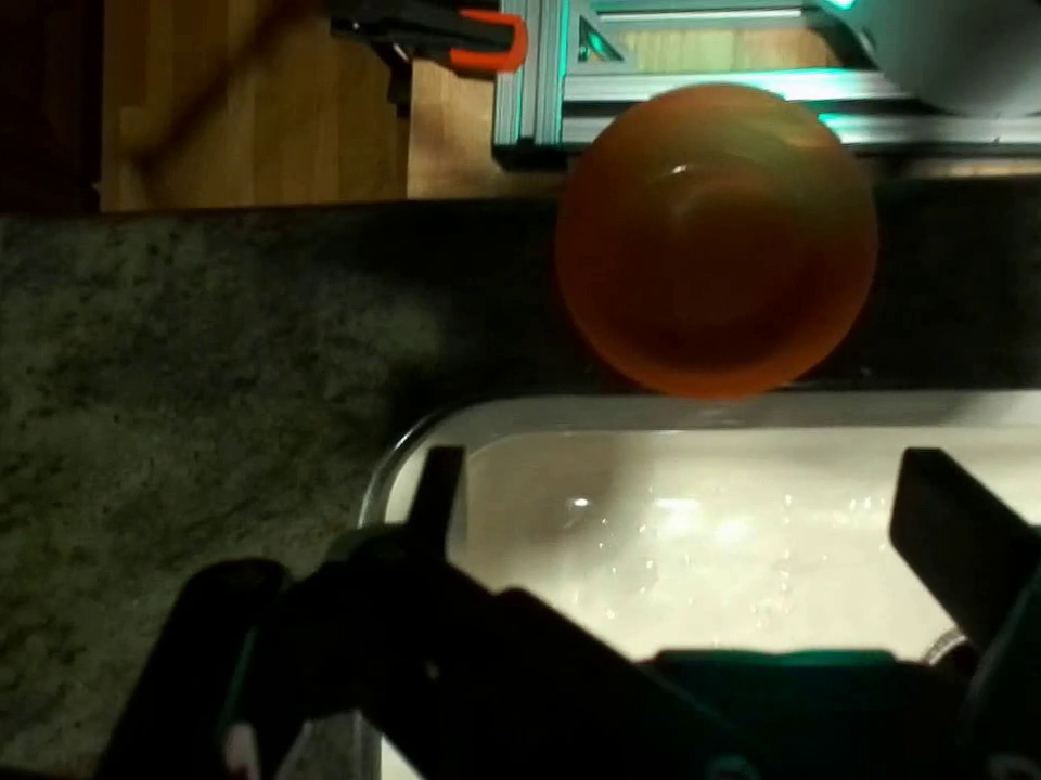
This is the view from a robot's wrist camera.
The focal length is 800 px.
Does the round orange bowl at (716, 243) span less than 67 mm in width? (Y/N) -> N
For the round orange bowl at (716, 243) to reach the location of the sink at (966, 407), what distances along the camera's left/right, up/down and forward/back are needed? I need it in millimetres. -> 106 mm to the right, 71 mm down, 2 mm back
